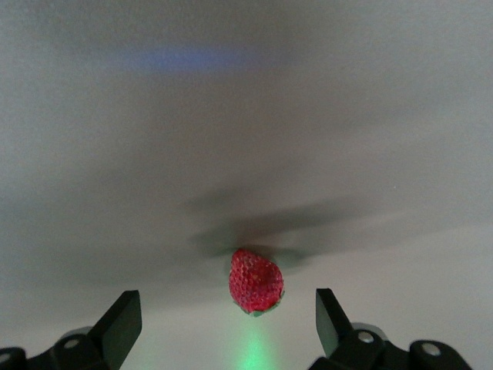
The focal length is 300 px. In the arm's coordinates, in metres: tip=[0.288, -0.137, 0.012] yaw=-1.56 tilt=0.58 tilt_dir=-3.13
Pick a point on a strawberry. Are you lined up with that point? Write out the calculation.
Strawberry: pixel (256, 280)
Where the gripper would land: (229, 287)
Offset right in the image: about 0.015 m
Offset up in the image: about 0.012 m
Image right, in the arm's axes = (cos(yaw), sin(yaw)) = (cos(-1.56), sin(-1.56)) = (0.011, -1.000)
Image up, in the arm's axes = (-sin(yaw), cos(yaw)) = (1.000, 0.011)
Move = offset right * image right + offset up * image up = 0.015 * (0.011, -1.000) + 0.012 * (1.000, 0.011) = (0.012, -0.015) m
New position = tip + move = (0.288, -0.137) + (0.012, -0.015) = (0.300, -0.152) m
Distance to move = sqrt(0.012^2 + (-0.015)^2) = 0.019 m
Lined up (within 0.02 m)? 0.019 < 0.02, so yes
